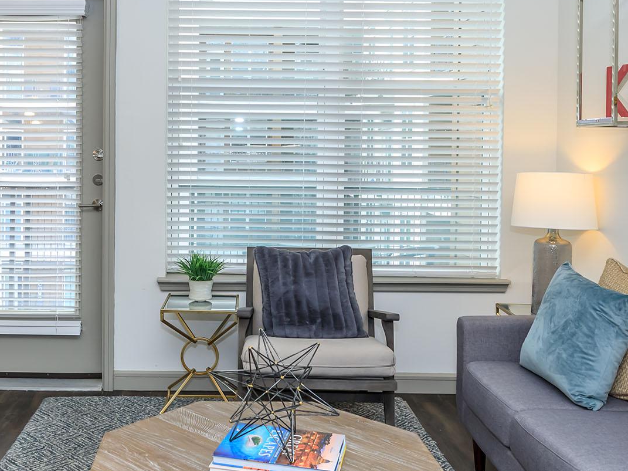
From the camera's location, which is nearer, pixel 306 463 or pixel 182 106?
pixel 306 463

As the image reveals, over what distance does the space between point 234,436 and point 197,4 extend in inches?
95.2

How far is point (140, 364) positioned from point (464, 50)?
247 centimetres

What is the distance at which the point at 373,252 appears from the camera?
397 centimetres

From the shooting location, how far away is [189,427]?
234cm

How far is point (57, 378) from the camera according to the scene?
3983 mm

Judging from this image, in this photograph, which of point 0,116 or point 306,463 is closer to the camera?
point 306,463

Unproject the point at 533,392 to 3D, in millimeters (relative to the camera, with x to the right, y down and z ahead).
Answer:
(782, 554, 2742)

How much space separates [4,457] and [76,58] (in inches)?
81.1

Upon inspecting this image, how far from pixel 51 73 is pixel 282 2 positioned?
134 centimetres

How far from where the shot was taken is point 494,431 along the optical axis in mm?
2757

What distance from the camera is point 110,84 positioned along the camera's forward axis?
11.9 feet

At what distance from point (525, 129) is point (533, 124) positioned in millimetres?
51

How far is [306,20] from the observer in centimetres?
375

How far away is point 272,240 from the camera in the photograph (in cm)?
389

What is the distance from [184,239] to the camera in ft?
12.6

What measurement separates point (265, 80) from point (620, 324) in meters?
2.08

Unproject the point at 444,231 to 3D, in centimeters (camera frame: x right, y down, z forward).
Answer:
(70, -4, 399)

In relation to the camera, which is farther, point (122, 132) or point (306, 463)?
point (122, 132)

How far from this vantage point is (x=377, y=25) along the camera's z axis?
149 inches

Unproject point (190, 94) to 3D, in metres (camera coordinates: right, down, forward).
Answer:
(-0.68, -0.78, 3.73)
